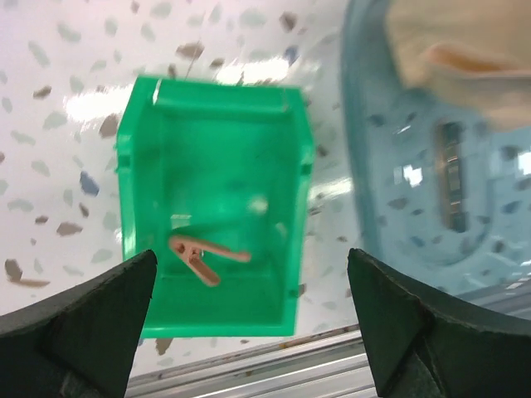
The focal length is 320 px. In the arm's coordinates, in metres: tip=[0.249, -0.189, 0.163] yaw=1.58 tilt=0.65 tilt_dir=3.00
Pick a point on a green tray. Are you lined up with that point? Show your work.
Green tray: at (216, 157)
Where the gripper would land if lowered straight down: (241, 197)
Offset right in the image ≈ -0.021 m
Offset up in the image ≈ 0.034 m
Image right, in the arm's axes = (cos(yaw), sin(yaw)) = (cos(1.58), sin(1.58)) = (-0.009, 1.000)
Image up, in the arm's axes = (-sin(yaw), cos(yaw)) = (-1.000, -0.009)
Move = offset right · image right + offset up · image up = -0.021 · (-0.009, 1.000) + 0.034 · (-1.000, -0.009) = (-0.034, -0.021) m
New position = tip + move = (0.249, -0.189) + (-0.034, -0.021) = (0.215, -0.210) m
Distance to move = √((-0.034)² + (-0.021)²) = 0.040 m
Lined up (within 0.02 m)? 0.040 ≥ 0.02, so no
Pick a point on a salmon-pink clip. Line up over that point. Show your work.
Salmon-pink clip: at (188, 248)
Where the gripper would land if lowered straight down: (241, 197)
Offset right in the image ≈ -0.045 m
Offset up in the image ≈ -0.041 m
Image right, in the arm's axes = (cos(yaw), sin(yaw)) = (cos(1.58), sin(1.58)) = (-0.009, 1.000)
Image up, in the arm's axes = (-sin(yaw), cos(yaw)) = (-1.000, -0.009)
Move = offset right · image right + offset up · image up = -0.045 · (-0.009, 1.000) + (-0.041) · (-1.000, -0.009) = (0.041, -0.045) m
New position = tip + move = (0.249, -0.189) + (0.041, -0.045) = (0.290, -0.234) m
Distance to move = √(0.041² + (-0.045)²) = 0.061 m
Lined up before moving (within 0.02 m)? 0.061 ≥ 0.02, so no
